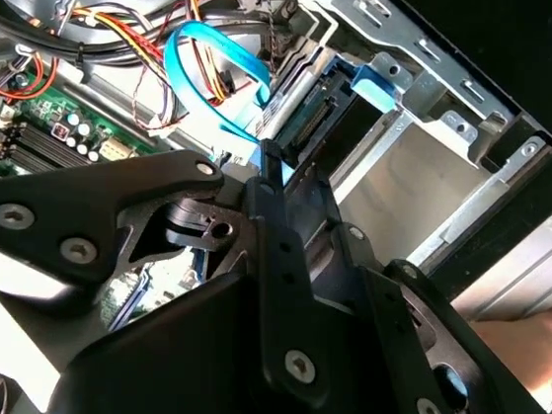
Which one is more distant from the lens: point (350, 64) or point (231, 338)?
point (350, 64)

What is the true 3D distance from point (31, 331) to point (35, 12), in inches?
9 inches

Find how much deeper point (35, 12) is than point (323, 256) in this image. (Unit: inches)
3 inches

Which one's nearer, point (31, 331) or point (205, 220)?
point (31, 331)

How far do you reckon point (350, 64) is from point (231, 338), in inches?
4 inches

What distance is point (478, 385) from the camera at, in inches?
4 inches

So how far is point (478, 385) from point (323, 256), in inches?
2 inches

